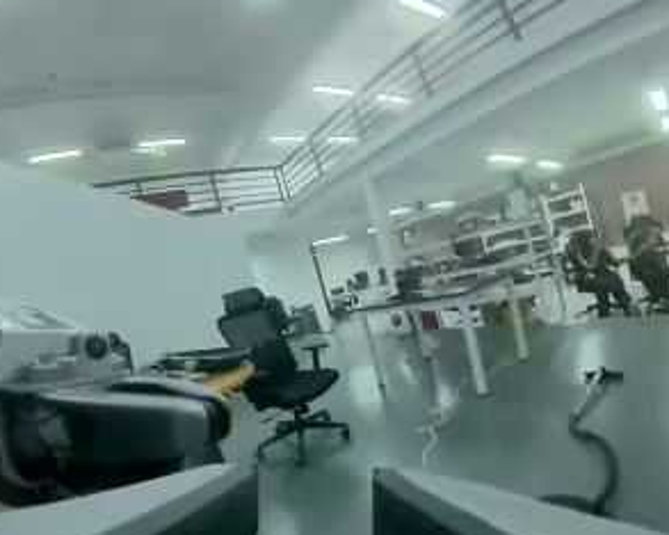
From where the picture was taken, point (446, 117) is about 3.8 meters away.
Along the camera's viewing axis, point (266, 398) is 2.2 meters out.
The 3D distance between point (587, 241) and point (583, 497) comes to 3.9 meters.
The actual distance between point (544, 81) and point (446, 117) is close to 1.2 meters.
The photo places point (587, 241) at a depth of 3.9 meters.
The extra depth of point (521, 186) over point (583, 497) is 2.3 meters.
